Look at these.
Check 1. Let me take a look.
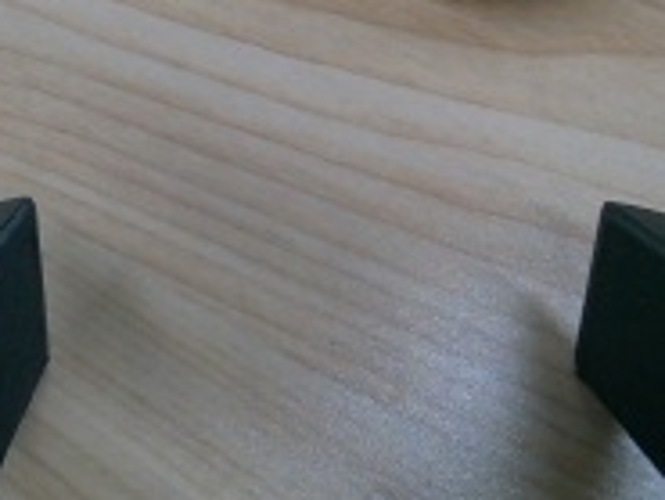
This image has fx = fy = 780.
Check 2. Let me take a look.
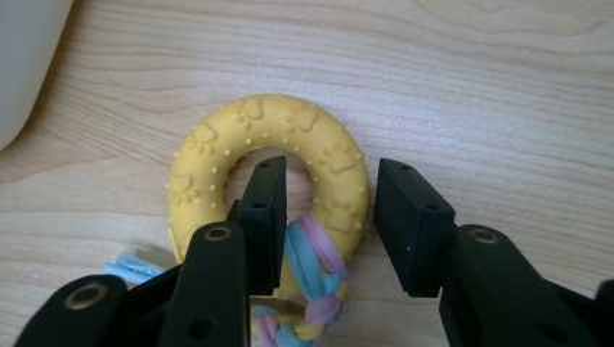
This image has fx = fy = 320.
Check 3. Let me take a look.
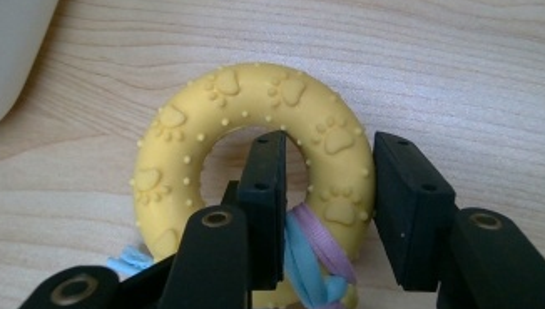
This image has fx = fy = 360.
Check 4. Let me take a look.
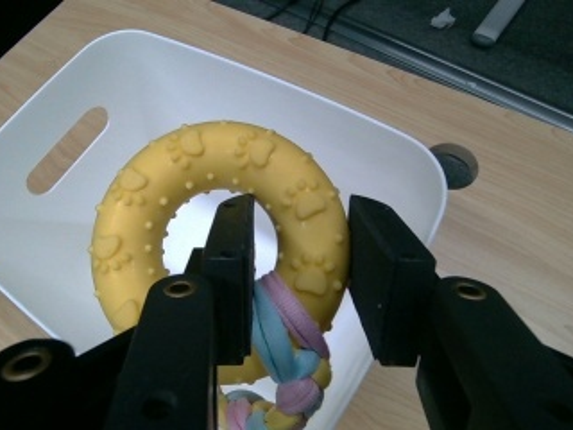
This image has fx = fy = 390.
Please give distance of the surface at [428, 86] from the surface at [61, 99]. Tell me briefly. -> Around 33.7 cm, point to point.
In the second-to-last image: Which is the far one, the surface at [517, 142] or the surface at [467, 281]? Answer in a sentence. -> The farther one is the surface at [517, 142].
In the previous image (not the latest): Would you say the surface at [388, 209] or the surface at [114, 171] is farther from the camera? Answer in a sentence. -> I'd go with the surface at [114, 171].
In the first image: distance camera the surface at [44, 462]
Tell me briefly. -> Roughly 9.4 cm.
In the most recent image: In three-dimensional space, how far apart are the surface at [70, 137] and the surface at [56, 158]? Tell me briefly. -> ~2.9 cm
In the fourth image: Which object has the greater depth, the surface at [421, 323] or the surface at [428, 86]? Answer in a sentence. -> The surface at [428, 86] is the farther one.
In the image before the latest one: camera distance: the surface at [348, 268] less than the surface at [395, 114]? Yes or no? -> yes
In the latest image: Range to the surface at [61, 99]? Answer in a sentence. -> The depth is 26.3 cm.
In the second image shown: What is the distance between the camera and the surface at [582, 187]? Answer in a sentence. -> That's 11.2 cm.
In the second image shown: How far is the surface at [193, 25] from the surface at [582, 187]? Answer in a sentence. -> The distance is about 16.4 cm.
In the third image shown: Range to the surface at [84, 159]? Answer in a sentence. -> I'd estimate 14.9 cm.
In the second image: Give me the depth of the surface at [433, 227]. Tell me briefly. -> Roughly 6.8 cm.
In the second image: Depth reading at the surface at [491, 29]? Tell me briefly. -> Roughly 12.3 cm from the viewpoint.
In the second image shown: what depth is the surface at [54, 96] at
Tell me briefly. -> Somewhere near 13.5 cm.
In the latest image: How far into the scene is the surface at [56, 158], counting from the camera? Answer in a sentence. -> Its depth is about 40.9 cm.
